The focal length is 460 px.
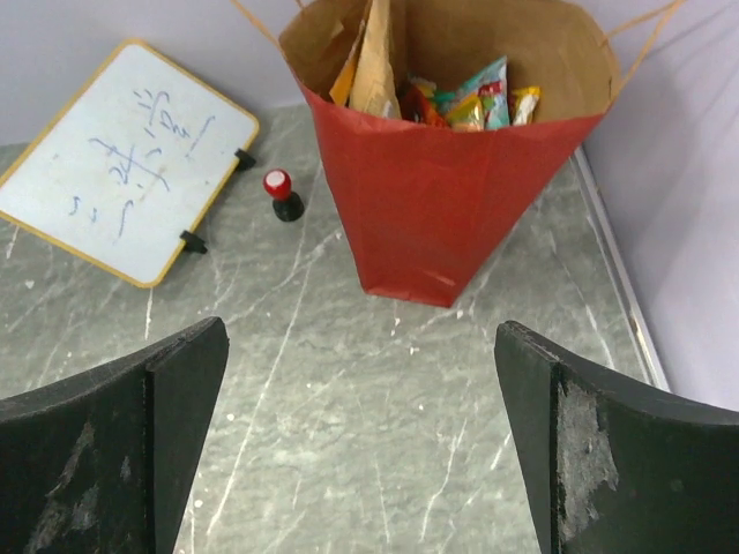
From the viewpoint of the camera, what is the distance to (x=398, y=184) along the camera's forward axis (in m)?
0.415

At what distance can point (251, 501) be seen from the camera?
0.490 m

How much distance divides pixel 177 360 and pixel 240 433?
1.483 ft

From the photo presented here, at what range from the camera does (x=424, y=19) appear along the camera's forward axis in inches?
20.40

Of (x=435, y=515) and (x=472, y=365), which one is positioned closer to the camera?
(x=435, y=515)

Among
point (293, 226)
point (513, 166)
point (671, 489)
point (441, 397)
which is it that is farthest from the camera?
point (293, 226)

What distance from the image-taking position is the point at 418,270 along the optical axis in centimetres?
52.6

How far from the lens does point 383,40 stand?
427mm

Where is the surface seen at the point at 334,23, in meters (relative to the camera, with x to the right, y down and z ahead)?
(-0.046, -0.265, 0.477)

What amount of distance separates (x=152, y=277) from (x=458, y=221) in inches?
15.73

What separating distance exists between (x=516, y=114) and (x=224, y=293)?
42.9cm

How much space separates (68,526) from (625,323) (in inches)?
23.11

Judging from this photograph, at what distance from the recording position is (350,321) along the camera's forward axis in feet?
1.871

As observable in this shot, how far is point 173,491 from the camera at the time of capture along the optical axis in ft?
0.359

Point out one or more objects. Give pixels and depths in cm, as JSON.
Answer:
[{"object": "bag", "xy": [450, 195], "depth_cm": 41.7}, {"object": "tan packet", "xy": [371, 64], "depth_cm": 42.2}]

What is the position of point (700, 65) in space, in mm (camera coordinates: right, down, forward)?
(316, -205, 441)

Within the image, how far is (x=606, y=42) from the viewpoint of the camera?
0.417 m

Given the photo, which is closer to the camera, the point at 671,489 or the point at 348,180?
the point at 671,489
